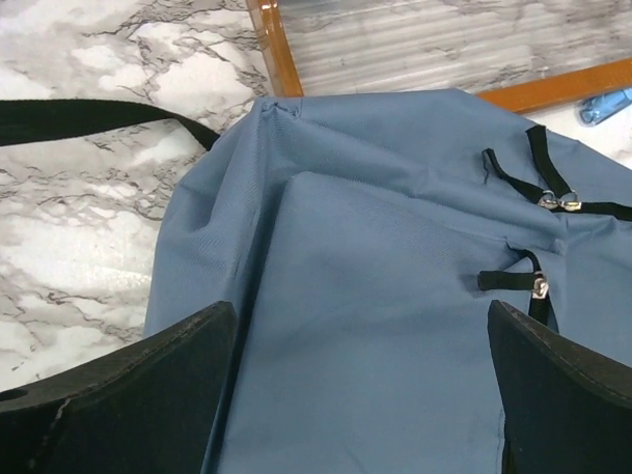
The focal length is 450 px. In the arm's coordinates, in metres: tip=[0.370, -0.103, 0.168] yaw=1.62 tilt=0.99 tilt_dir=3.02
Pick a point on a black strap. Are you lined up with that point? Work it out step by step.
Black strap: at (52, 118)
Spot straight below the gripper: (329, 306)
Offset right in the picture ≈ -0.154 m
Offset up in the picture ≈ 0.109 m
Picture right, in the arm's axes = (cos(yaw), sin(yaw)) = (cos(1.62), sin(1.62)) = (-0.049, 0.999)
Picture up, in the arm's axes = (-sin(yaw), cos(yaw)) = (-0.999, -0.049)
Move = offset right × picture right + offset up × picture up = -0.154 × (-0.049, 0.999) + 0.109 × (-0.999, -0.049) = (-0.101, -0.159) m
Goal = tip + move = (0.370, -0.103) + (-0.101, -0.159) = (0.269, -0.262) m
Distance to move = √((-0.101)² + (-0.159)²) = 0.188 m
Lined up (within 0.02 m)? 0.188 ≥ 0.02, so no
